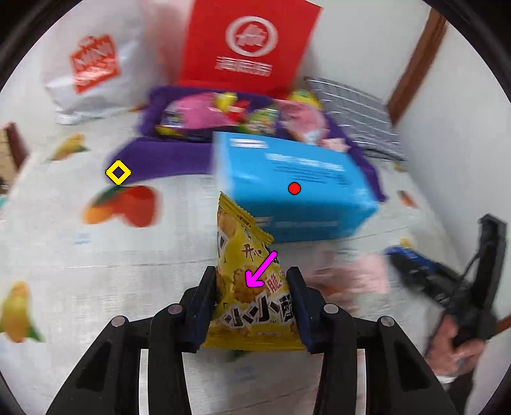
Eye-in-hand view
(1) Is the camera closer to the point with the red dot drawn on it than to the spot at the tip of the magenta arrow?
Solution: no
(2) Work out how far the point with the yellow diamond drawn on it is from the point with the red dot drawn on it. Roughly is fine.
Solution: about 7 inches
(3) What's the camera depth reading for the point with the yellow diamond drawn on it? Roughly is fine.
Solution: about 6 inches
